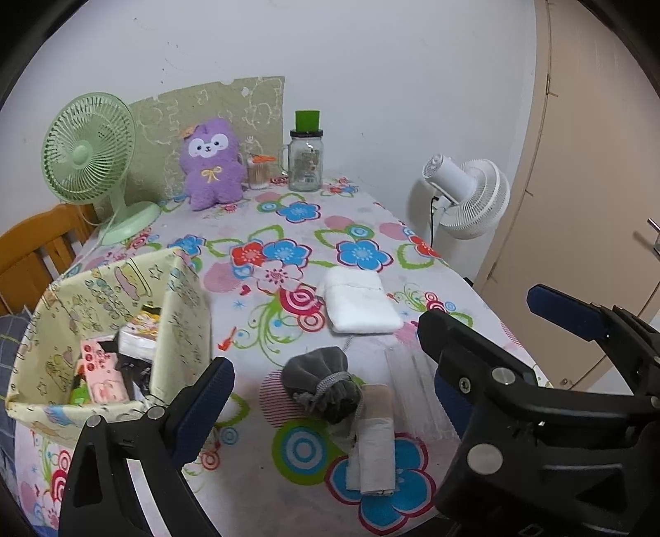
- Distance of pixel 353,507 from the lens?
- 0.137 m
- What distance is pixel 410,323 from the camera at?
- 0.278 m
- what depth is pixel 262,449 at
- 0.169 m
- Given pixel 298,445 and pixel 346,297, return the one closer to the camera.
- pixel 298,445
- Checking: how far is pixel 262,449 from pixel 298,445?
- 0.029 m
- What depth would a depth sensor at the camera report for pixel 243,436?
- 0.175 m
